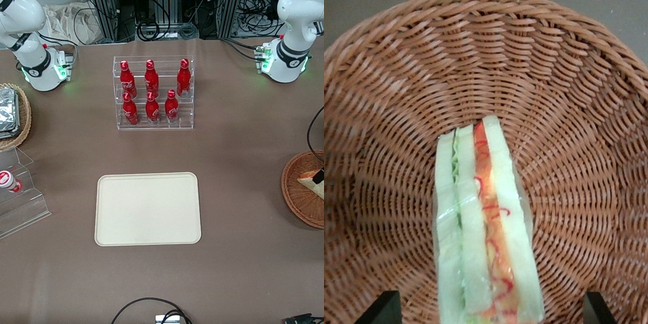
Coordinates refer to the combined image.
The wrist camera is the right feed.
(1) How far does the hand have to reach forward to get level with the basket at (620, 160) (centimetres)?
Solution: 9.8 cm
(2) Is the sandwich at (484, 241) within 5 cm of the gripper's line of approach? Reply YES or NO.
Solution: YES
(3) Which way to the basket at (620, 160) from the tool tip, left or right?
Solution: right
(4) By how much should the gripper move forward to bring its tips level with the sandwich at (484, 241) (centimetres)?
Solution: 0.5 cm
